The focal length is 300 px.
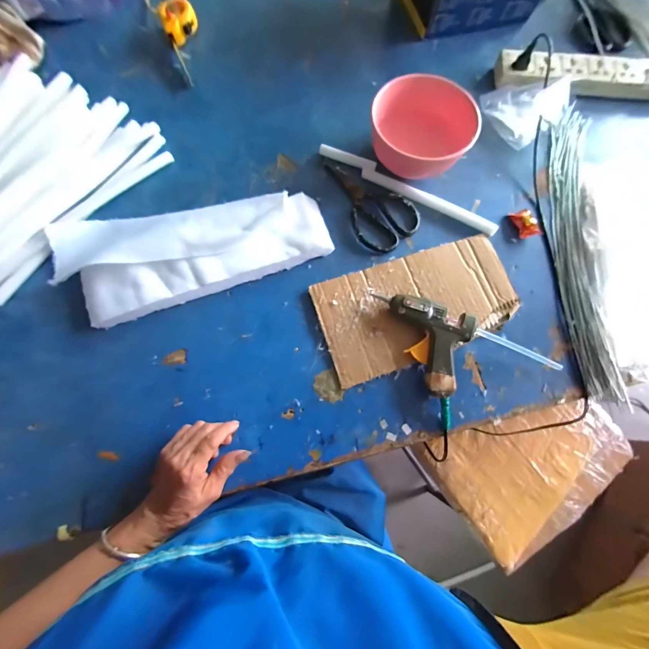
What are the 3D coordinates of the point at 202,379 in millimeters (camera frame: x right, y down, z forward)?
(-158, 73, 392)

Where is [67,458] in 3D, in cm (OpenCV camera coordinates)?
(-31.0, 16.3, 36.4)

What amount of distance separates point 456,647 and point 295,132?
609 millimetres

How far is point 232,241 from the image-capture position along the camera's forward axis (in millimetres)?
408

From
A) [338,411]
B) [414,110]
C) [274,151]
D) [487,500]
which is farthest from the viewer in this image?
[487,500]

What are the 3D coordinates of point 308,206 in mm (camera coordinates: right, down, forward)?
(-23, -171, 439)

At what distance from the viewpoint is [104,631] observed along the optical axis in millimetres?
179

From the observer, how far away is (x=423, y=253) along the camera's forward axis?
1.431ft

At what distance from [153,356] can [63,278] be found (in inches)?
6.49

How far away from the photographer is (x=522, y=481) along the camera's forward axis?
54.5cm

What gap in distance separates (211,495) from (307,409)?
0.458 ft

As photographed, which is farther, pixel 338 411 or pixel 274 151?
pixel 274 151

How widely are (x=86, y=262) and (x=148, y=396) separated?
203 millimetres

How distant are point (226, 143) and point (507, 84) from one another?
479 mm

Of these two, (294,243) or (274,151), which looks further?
(274,151)

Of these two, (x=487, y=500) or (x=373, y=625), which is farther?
(x=487, y=500)

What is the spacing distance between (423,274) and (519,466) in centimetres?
42.4

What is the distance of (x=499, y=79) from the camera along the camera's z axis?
1.675 ft

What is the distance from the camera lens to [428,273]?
0.427 metres

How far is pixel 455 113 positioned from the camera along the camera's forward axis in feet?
1.433

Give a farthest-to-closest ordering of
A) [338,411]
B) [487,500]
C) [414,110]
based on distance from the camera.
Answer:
[487,500] → [414,110] → [338,411]

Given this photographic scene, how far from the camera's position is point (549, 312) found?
425 mm

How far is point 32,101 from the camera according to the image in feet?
1.399
